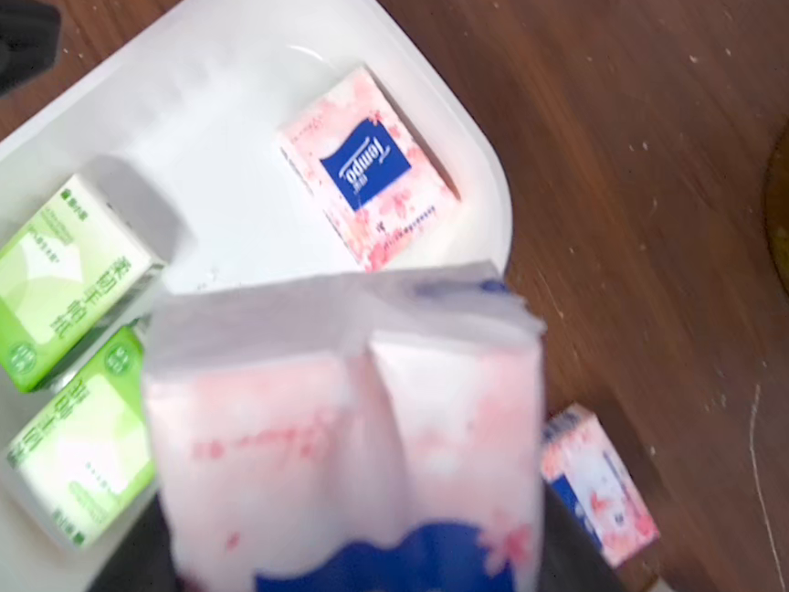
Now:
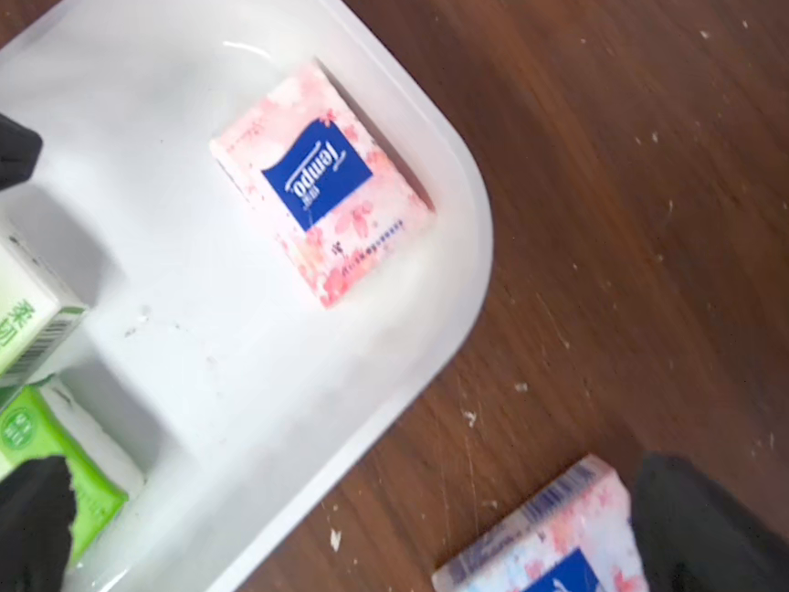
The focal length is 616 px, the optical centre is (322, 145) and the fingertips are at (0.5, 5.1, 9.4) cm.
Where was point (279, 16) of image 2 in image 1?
[335, 27]
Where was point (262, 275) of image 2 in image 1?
[315, 245]
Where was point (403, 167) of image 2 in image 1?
[436, 162]
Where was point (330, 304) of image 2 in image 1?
[372, 272]
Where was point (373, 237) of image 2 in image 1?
[410, 219]
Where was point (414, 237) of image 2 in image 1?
[443, 220]
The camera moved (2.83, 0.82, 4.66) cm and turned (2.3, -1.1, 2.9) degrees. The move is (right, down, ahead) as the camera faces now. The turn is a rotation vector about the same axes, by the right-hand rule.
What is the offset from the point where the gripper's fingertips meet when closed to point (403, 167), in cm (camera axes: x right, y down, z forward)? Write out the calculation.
Same point in image 1: (436, 162)
Lens distortion: small
Corrected for the turn = (436, 162) rotated by (-2.3, 1.1, -2.9) degrees = (450, 181)
Shift in x = 450 - 403 = 47 px
Pixels from centre = 450 - 322 = 128 px
Depth = (focal length × move right - pixels from centre × move ahead) / shift = (616 × 2.83 - 128 × 4.66) / 47 = (1743.28 - 596.48) / 47 = 1146.8 / 47 = 24.4 cm
Right of the camera = (x - centre x) × depth / focal length = (403 - 322) × 24.4 / 616 = 3.2 cm
Down from the camera = (y - centre y) × depth / focal length = (167 - 145) × 24.4 / 616 = 0.9 cm
From the fingertips = (right, down, depth) - fingertips = (3.2, 0.9, 24.4) - (0.5, 5.1, 9.4) = (2.7, -4.2, 15.0) cm
Between the fingers? no
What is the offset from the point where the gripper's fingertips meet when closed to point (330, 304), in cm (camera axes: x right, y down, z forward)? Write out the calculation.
Same point in image 1: (372, 272)
Lens distortion: small
Corrected for the turn = (372, 272) rotated by (-2.3, 1.1, -2.9) degrees = (391, 295)
Shift in x = 391 - 330 = 61 px
Pixels from centre = 391 - 322 = 69 px
Depth = (focal length × move right - pixels from centre × move ahead) / shift = (616 × 2.83 - 69 × 4.66) / 61 = (1743.28 - 321.54) / 61 = 1421.74 / 61 = 23.3 cm
Right of the camera ≈ 0.3 cm
Down from the camera ≈ 5.6 cm
From the fingertips = (right, down, depth) - fingertips = (0.3, 5.6, 23.3) - (0.5, 5.1, 9.4) = (-0.2, 0.5, 13.9) cm
Between the fingers? no
